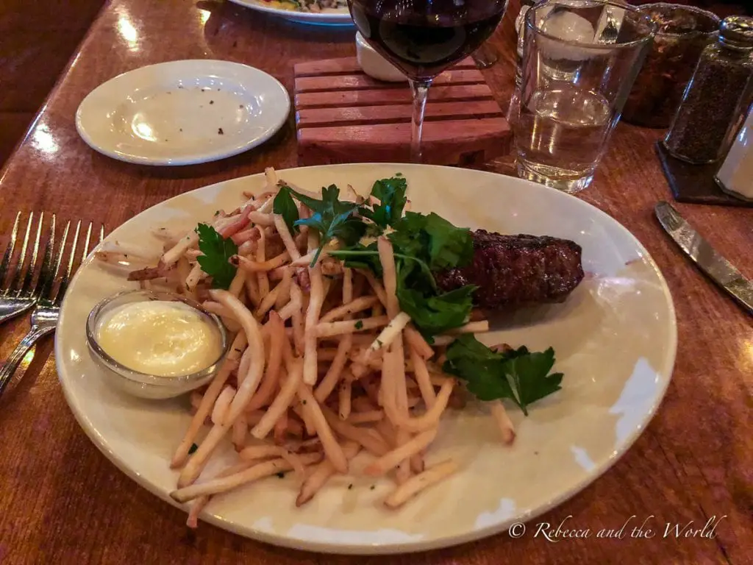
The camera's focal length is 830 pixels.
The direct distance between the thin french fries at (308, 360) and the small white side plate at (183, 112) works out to 33.6 centimetres.
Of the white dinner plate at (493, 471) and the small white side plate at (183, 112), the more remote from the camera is the small white side plate.
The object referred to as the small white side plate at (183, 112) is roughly 16.8 centimetres long.
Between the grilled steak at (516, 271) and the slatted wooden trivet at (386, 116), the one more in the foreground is the grilled steak.
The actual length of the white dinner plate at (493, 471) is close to 29.6 centimetres.
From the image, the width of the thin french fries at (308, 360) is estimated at 17.2 centimetres.
